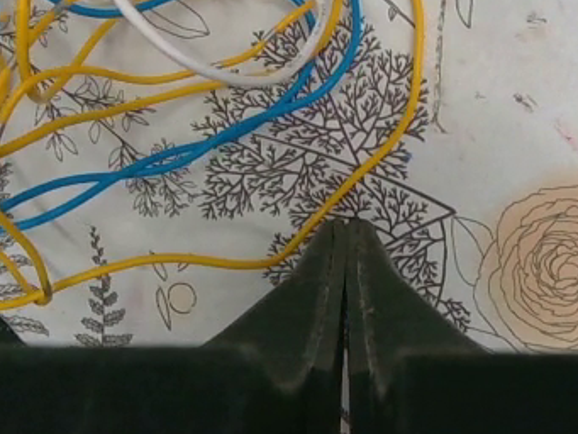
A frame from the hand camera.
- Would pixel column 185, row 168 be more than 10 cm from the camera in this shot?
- Yes.
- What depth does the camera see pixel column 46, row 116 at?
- ~16.9 cm.
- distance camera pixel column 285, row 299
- ~10.0 cm.
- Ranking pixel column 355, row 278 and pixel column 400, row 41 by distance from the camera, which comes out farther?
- Pixel column 400, row 41.
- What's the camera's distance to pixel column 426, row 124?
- ~14.8 cm.
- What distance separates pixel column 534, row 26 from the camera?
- ~14.0 cm.
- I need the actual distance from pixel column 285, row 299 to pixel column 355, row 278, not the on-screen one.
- ~1.4 cm.
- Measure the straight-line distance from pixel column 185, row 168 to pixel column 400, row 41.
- ~5.9 cm.
